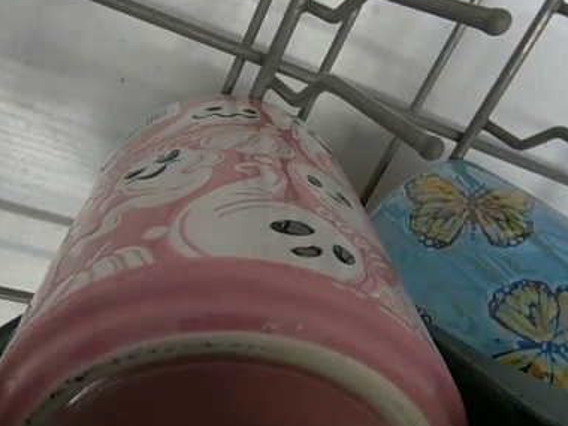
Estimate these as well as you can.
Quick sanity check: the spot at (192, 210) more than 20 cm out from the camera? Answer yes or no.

no

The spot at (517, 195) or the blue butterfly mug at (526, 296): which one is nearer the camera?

the blue butterfly mug at (526, 296)

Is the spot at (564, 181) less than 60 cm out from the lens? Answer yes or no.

yes

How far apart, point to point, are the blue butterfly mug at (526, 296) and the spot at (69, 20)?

17.0 cm

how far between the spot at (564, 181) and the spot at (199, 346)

25.6 cm

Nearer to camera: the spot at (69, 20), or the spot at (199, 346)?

the spot at (199, 346)

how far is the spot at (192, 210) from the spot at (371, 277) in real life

3.1 cm

